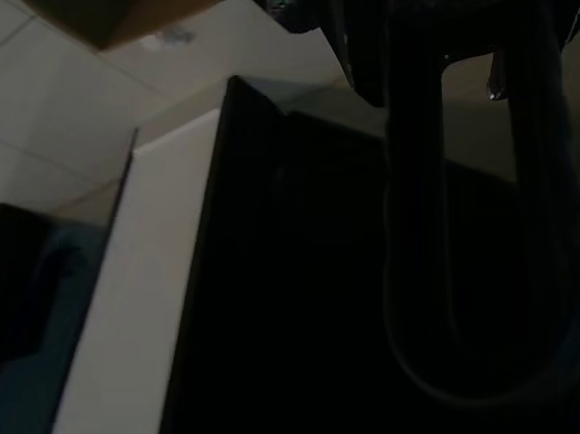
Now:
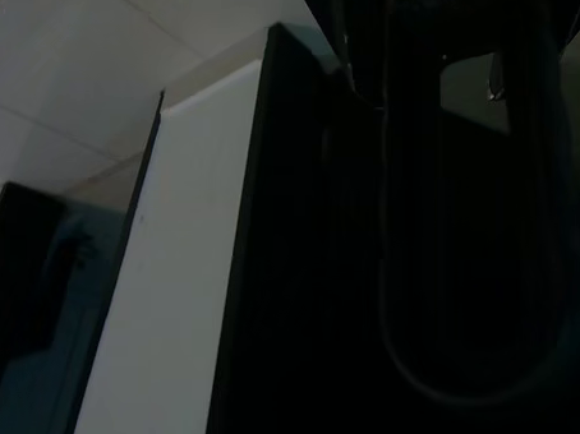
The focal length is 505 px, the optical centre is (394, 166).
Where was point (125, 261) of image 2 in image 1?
[99, 282]
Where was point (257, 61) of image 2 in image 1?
[216, 110]
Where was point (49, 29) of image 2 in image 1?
[35, 81]
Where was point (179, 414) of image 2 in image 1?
[135, 415]
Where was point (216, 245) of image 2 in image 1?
[172, 273]
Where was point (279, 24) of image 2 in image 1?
[236, 77]
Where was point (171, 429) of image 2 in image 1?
[128, 428]
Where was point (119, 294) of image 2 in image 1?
[93, 311]
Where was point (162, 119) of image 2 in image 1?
[134, 156]
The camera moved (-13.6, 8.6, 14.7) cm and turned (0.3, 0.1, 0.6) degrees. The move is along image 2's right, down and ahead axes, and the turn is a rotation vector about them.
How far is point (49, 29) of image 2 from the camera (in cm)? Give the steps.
In image 1: (35, 81)
Lens distortion: small
With the camera's turn undone = (35, 81) rotated by (-0.3, -0.1, -0.6) degrees = (33, 87)
Shift in y = 87 - 29 = 58 px
Pixels from centre = 87 - 166 = -79 px
Depth = (focal length * move down - pixels from centre * move ahead) / shift = (505 * 8.6 - (-79) * 14.7) / 58 = (4343 - (-1161.3)) / 58 = 5504.3 / 58 = 94.9 cm
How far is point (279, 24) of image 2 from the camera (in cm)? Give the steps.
In image 1: (236, 77)
Lens distortion: small
With the camera's turn undone = (236, 77) rotated by (-0.3, -0.1, -0.6) degrees = (234, 81)
Shift in y = 81 - 24 = 57 px
Pixels from centre = 81 - 166 = -85 px
Depth = (focal length * move down - pixels from centre * move ahead) / shift = (505 * 8.6 - (-85) * 14.7) / 57 = (4343 - (-1249.5)) / 57 = 5592.5 / 57 = 98.1 cm
